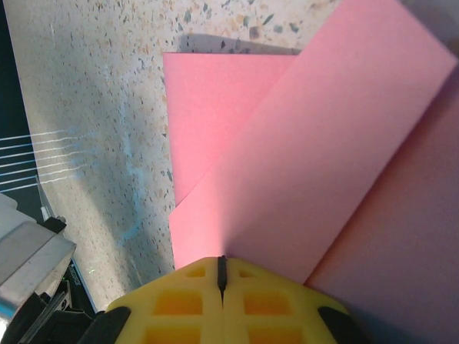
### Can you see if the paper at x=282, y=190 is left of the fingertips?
No

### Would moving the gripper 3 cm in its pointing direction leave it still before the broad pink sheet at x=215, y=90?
No

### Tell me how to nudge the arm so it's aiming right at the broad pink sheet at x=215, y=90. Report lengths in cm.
left by 0.3, up by 5.3

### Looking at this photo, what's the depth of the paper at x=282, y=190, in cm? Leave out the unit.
7.3

